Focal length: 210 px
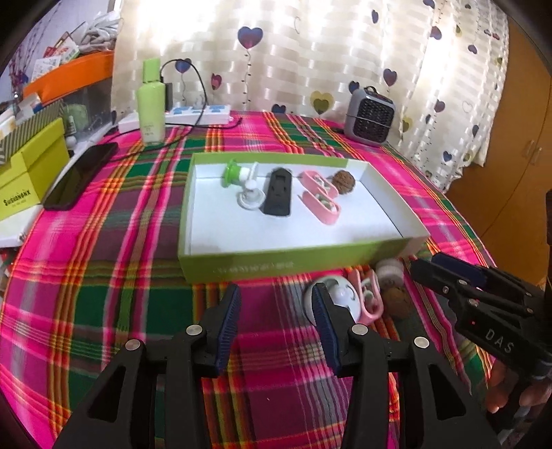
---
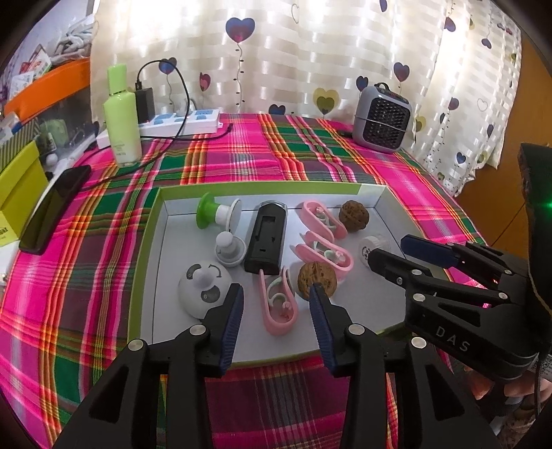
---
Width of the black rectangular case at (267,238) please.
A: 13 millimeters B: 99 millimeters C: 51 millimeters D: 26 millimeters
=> D
